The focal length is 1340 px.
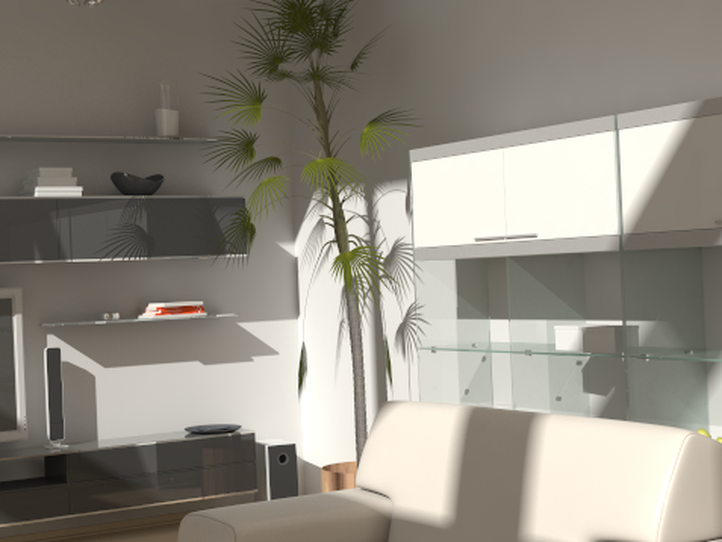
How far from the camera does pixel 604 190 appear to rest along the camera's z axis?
15.8ft

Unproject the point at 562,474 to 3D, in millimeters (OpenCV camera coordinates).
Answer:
(501, 509, 3393)

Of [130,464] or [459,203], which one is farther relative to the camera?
[130,464]

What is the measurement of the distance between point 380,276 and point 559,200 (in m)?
1.79

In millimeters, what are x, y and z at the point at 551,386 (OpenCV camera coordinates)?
(752, 459, 5377)

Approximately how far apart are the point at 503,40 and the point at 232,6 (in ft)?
6.17

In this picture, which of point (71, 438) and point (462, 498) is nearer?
point (462, 498)

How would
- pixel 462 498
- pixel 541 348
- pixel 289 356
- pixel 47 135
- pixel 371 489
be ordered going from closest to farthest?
pixel 462 498 < pixel 371 489 < pixel 541 348 < pixel 47 135 < pixel 289 356

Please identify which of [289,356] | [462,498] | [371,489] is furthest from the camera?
[289,356]

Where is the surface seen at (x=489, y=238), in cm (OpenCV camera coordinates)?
(50, -13, 534)

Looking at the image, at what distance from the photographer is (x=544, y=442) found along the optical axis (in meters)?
3.49

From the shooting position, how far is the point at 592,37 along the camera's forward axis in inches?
213

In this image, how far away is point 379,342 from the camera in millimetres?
6697

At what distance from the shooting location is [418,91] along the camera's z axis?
6360 mm

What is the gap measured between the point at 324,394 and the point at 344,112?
149 centimetres

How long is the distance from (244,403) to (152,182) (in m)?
1.33

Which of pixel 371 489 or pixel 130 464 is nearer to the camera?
pixel 371 489

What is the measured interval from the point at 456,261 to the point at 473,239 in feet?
1.52

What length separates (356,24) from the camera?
6.77m

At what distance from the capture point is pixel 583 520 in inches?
129

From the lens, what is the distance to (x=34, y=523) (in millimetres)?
6448

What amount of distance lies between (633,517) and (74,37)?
14.4 feet

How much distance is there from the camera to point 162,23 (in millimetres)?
6909
